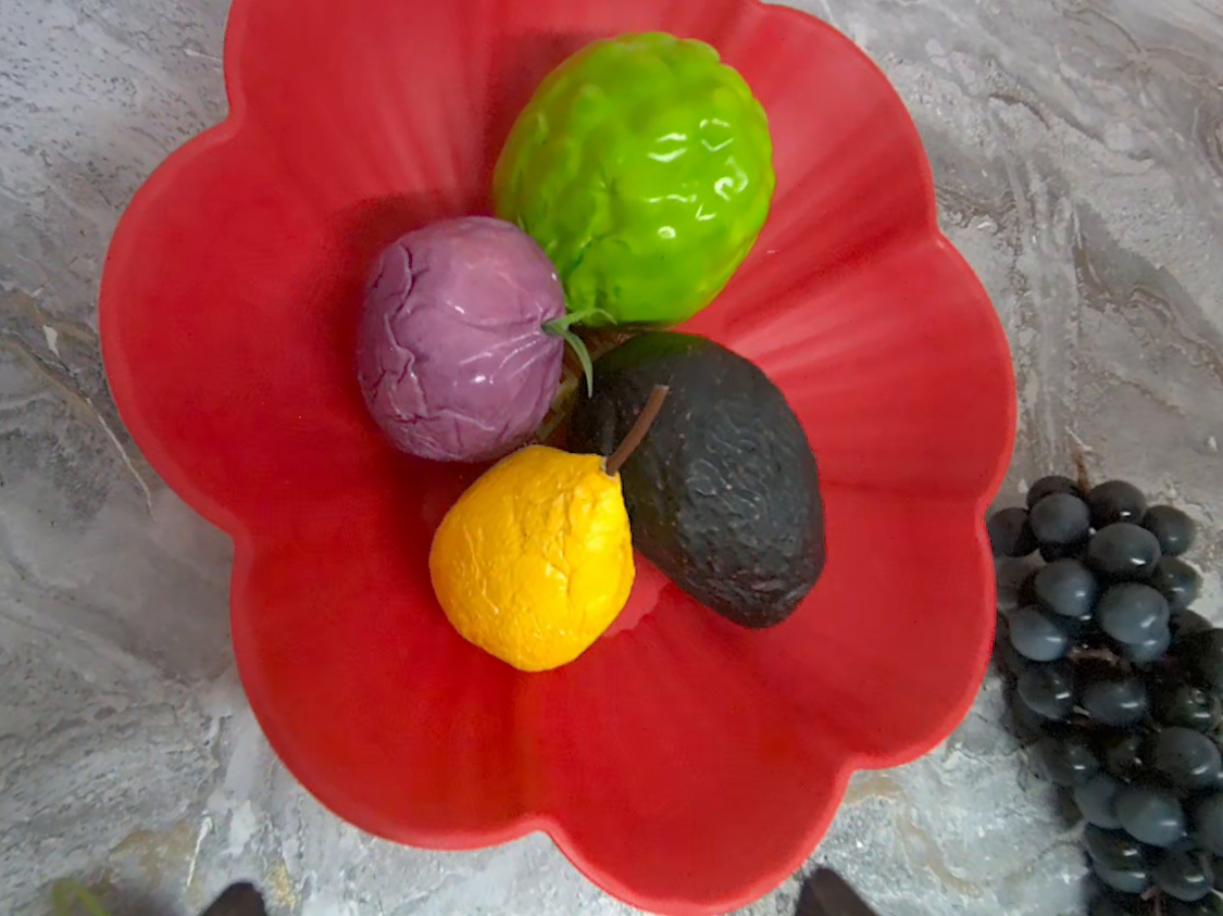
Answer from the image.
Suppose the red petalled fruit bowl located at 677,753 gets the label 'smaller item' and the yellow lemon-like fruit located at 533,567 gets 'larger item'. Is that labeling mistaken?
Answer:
Yes
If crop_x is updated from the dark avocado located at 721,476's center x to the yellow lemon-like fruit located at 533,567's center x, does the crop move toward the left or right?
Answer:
Left
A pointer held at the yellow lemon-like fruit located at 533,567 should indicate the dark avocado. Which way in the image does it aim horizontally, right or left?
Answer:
Right
